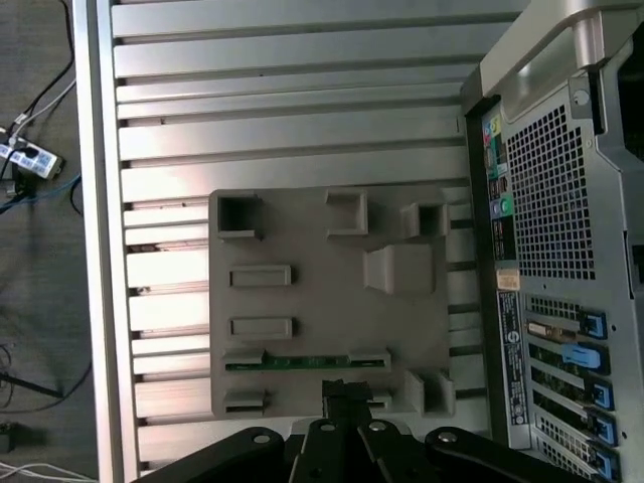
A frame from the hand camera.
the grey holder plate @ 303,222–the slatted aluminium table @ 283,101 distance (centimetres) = 12
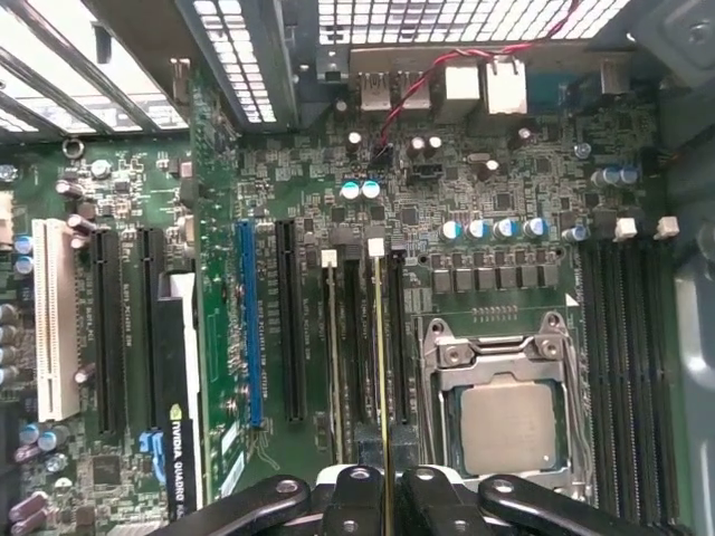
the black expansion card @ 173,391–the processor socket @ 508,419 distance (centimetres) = 15
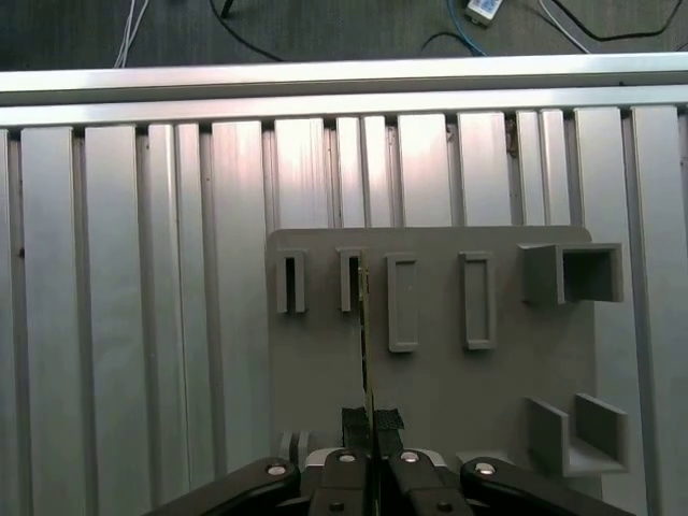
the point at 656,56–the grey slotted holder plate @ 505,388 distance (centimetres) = 24
